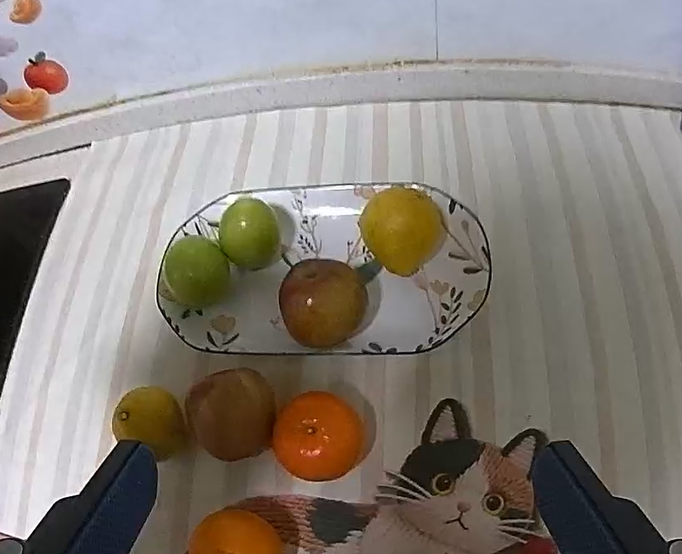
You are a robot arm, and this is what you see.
Q1. Tell me the distance between the surface at (524, 293) and the surface at (285, 72).
A1. 336 millimetres

Q2. What's the range from the camera to the surface at (524, 293)?
A2. 400 millimetres

Q3. What distance is the surface at (336, 118) from the camera at?
A3. 531 millimetres

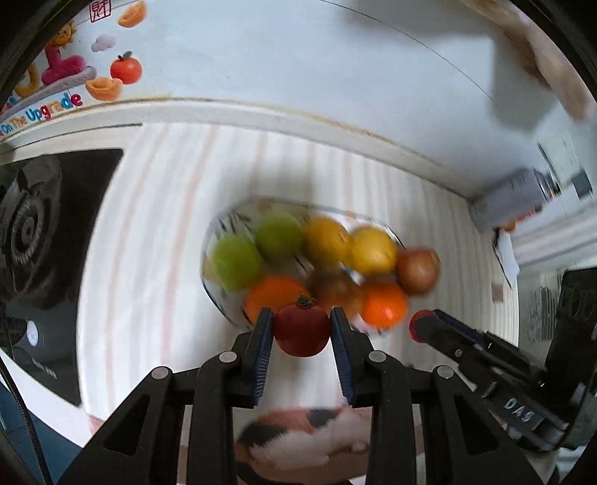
Q4. Tell me the distance between the surface at (412, 221) and the surface at (319, 343).
A4. 335 millimetres

Q5. What's the range from the camera to the surface at (400, 231)?
A5. 351 millimetres

Q6. What distance is the surface at (362, 418) from the camera at?
A6. 257 millimetres

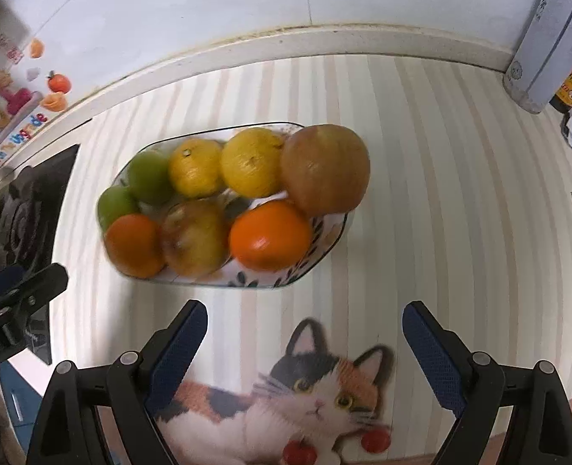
Q7. Tell me the distance between the surface at (254, 240) and the surface at (327, 378).
A7. 136 millimetres

Q8. What's the range from the camera to the surface at (245, 139)?
A8. 200 millimetres

Q9. What distance is the surface at (346, 251) from the camera at?
A9. 227 millimetres

